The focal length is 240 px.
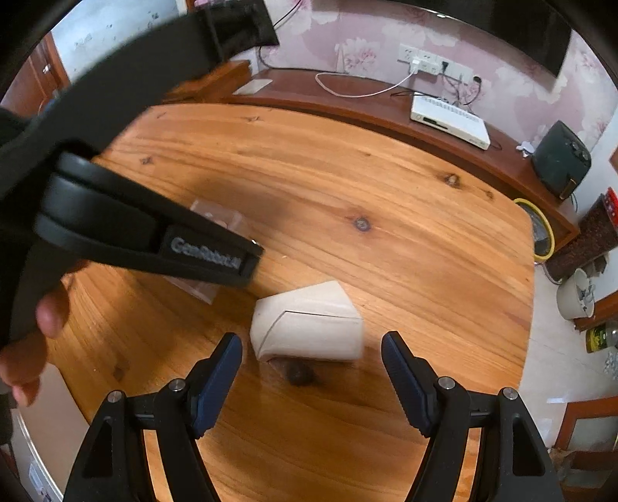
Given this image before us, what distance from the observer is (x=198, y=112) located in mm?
252

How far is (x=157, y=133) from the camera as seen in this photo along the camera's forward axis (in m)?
0.241

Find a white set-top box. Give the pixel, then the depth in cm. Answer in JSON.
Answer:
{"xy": [450, 121], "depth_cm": 62.2}

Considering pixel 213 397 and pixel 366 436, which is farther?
pixel 366 436

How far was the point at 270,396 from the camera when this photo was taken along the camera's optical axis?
126mm

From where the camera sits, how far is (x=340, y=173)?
189 millimetres

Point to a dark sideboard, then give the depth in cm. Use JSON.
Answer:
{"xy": [386, 111], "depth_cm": 69.3}

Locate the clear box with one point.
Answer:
[217,219]

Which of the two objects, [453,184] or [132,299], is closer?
[132,299]

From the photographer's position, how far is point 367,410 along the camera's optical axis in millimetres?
121

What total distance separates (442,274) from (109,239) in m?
0.179

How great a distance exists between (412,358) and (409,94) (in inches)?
44.43

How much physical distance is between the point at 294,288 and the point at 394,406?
98mm

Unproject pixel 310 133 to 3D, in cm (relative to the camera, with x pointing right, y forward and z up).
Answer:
(-0.2, 21.3, 14.2)

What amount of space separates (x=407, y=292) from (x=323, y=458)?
0.388 ft

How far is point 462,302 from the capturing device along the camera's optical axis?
0.473 feet

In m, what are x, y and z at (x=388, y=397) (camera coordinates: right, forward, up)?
(0.045, 0.124, -0.074)

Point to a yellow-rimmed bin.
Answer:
(540,228)

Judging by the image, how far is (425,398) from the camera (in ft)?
0.225

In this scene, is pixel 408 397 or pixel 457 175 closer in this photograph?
pixel 408 397

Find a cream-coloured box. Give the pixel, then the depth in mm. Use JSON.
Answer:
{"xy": [309, 320], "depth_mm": 119}

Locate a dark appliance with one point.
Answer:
(561,162)

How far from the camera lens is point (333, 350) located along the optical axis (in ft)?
0.372
